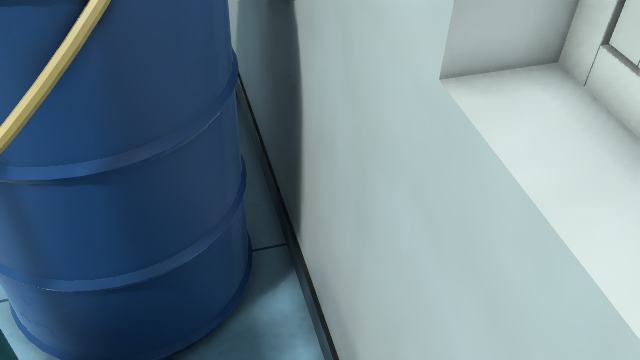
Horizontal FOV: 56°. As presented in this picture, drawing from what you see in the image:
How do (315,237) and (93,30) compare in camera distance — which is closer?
(93,30)

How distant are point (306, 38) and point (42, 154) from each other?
469mm

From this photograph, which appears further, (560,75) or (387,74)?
(387,74)

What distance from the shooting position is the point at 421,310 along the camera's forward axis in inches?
28.56

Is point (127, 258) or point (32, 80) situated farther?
point (127, 258)

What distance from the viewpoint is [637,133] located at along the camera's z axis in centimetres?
51.3

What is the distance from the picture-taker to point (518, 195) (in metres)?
0.47

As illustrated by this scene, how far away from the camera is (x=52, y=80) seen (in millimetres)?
772

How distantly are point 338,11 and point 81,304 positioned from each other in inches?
29.47

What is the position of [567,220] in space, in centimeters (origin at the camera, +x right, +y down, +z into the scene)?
(18.2, 3.0, 43.9)

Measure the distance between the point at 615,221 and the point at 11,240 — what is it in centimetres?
97.2

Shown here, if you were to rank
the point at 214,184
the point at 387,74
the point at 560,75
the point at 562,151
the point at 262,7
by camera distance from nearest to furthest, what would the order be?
the point at 562,151 < the point at 560,75 < the point at 387,74 < the point at 214,184 < the point at 262,7

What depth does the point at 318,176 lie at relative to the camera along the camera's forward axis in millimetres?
1142

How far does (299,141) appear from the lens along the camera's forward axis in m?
1.26

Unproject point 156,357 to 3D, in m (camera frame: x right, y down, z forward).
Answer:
(-0.357, 0.388, 1.307)

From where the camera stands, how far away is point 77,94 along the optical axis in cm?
84.6

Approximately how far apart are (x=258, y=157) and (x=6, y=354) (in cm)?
104.0

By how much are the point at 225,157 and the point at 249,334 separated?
0.47 meters

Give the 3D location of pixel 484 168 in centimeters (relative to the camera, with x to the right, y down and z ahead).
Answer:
(14.2, -1.0, 51.6)

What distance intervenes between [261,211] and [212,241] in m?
0.48

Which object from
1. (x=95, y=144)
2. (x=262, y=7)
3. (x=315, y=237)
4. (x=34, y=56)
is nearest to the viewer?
(x=34, y=56)

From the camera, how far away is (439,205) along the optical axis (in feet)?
2.04

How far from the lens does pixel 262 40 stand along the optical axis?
1485mm
